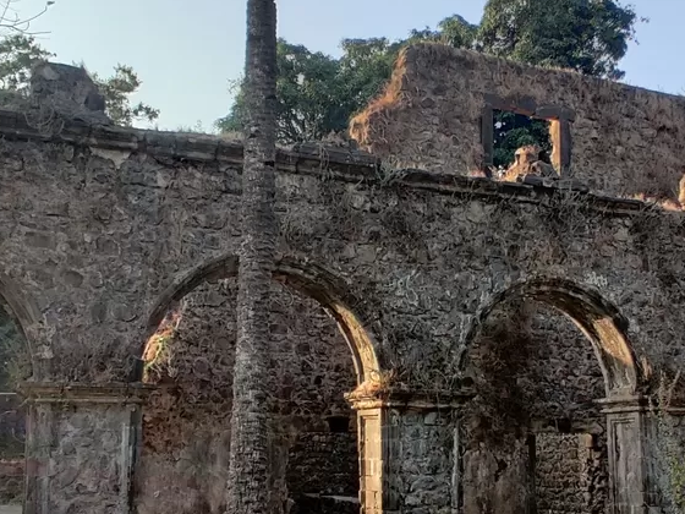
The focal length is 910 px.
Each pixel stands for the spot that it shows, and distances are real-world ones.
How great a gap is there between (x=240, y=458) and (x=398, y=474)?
2.89 meters

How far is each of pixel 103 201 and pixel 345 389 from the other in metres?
7.79

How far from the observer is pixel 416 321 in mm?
10304

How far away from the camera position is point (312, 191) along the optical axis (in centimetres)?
1013

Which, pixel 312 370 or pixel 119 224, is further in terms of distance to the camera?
pixel 312 370

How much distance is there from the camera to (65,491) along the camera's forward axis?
8.45m

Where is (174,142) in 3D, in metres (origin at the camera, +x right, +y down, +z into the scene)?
(-1.76, -1.18, 9.56)

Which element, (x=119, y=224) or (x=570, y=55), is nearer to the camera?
(x=119, y=224)

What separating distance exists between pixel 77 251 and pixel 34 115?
1.40 metres

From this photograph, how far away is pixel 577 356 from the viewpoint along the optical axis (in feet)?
55.1

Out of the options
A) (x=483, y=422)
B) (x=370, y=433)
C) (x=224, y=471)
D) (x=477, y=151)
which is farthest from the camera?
(x=477, y=151)

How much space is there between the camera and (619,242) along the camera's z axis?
38.2 feet

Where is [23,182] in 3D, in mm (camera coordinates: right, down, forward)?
(-3138, -721, 8966)

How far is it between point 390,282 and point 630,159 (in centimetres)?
1145

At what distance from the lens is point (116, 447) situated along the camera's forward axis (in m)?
8.69

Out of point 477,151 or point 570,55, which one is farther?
point 570,55

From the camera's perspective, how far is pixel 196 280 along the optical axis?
949 centimetres

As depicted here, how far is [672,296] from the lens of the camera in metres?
11.8

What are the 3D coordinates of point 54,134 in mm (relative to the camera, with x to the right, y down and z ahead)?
(-2862, -1211, 9084)

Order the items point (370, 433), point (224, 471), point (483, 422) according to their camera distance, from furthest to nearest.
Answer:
point (483, 422) → point (224, 471) → point (370, 433)

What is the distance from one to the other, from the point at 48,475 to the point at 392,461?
11.9 ft

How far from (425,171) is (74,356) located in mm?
4443

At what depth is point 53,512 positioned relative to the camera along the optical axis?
27.5ft
